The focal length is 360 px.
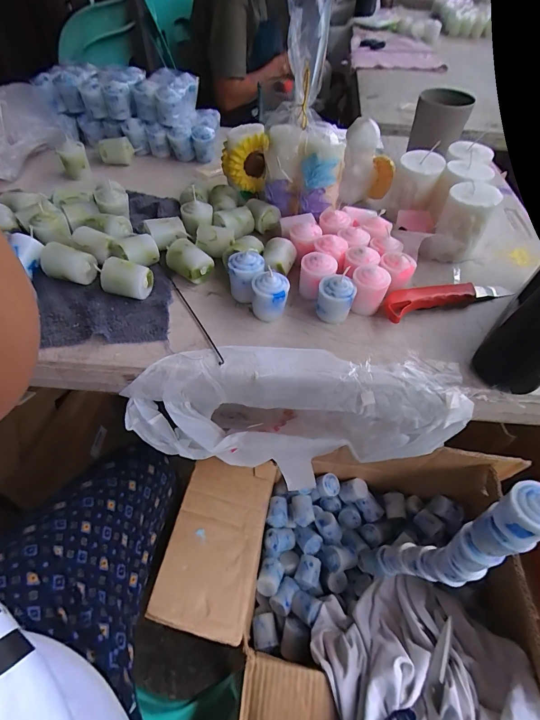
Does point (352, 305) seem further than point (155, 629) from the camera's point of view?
No

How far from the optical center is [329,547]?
597 mm

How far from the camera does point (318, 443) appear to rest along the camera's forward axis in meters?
0.43

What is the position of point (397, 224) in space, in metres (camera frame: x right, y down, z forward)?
(0.162, -0.173, 0.456)

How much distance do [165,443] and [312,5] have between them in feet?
1.66

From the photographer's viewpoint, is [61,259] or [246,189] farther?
[246,189]

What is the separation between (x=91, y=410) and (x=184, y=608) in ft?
2.04

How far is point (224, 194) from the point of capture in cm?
48.6

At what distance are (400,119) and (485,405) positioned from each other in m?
0.71

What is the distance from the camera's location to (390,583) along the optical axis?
1.760ft

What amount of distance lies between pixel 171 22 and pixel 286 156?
1.09 m

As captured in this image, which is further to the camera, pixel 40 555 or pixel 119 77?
pixel 119 77

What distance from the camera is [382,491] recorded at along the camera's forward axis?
65.4 cm

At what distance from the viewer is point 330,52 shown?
1.29 m

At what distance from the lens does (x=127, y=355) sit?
0.35 m

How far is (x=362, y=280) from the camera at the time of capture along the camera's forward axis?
1.194 ft

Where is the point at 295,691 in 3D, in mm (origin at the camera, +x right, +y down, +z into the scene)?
(32, 404, 434)

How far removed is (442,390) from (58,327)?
382 millimetres

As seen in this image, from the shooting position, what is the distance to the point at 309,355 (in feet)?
1.14

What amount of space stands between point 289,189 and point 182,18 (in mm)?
1172

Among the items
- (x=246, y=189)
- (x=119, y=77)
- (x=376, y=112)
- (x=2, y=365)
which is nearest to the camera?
(x=2, y=365)

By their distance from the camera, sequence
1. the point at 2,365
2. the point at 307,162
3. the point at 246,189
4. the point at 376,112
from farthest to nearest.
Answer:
the point at 376,112
the point at 246,189
the point at 307,162
the point at 2,365

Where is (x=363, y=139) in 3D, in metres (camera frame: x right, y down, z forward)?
(0.124, -0.293, 0.474)
